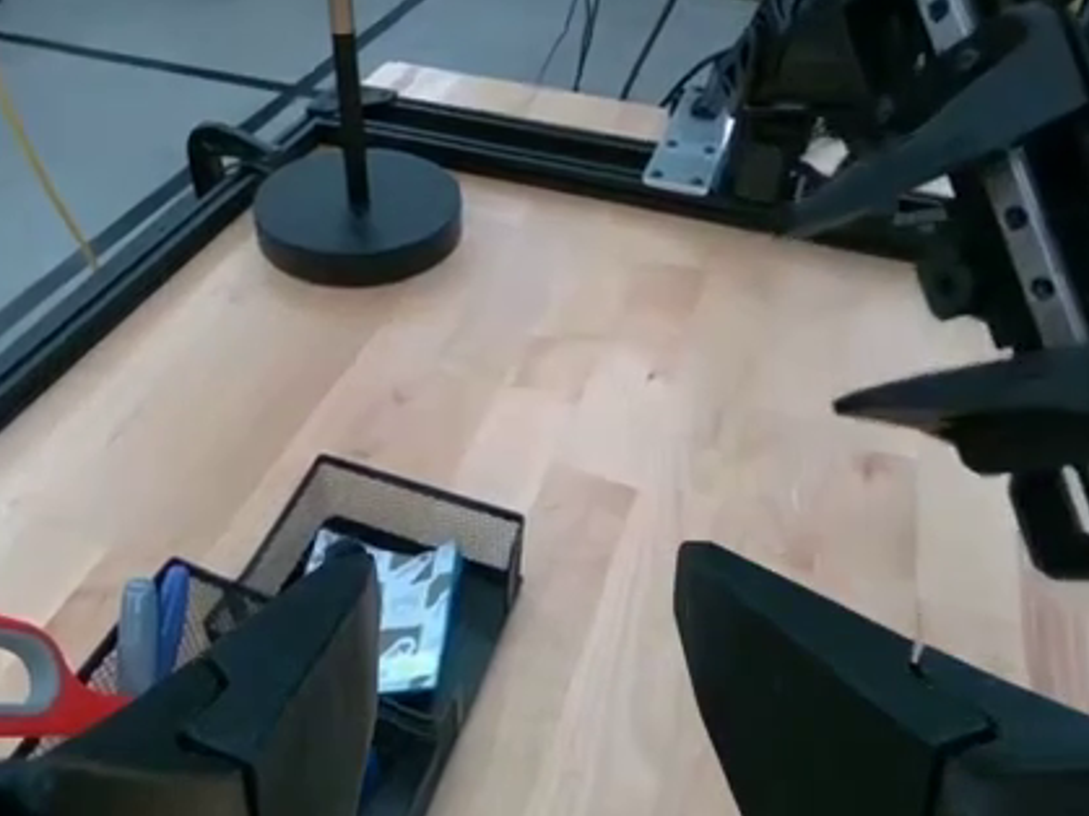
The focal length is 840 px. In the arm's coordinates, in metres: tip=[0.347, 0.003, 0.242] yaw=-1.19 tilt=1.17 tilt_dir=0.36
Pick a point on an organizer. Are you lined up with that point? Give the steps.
Organizer: at (401, 515)
Going straight down, the gripper lands: below the picture
Offset right in the picture ≈ -0.024 m
Offset up in the picture ≈ 0.196 m
Picture right, in the arm's axes = (cos(yaw), sin(yaw)) = (cos(-1.19), sin(-1.19)) = (0.372, -0.928)
Picture up, in the arm's axes = (-sin(yaw), cos(yaw)) = (0.928, 0.372)
Move = offset right * picture right + offset up * picture up = -0.024 * (0.372, -0.928) + 0.196 * (0.928, 0.372) = (0.173, 0.095) m
Goal = tip + move = (0.347, 0.003) + (0.173, 0.095) = (0.520, 0.098) m
Distance to move = sqrt(0.173^2 + 0.095^2) = 0.197 m
Lined up (within 0.02 m)? 0.197 >= 0.02, so no
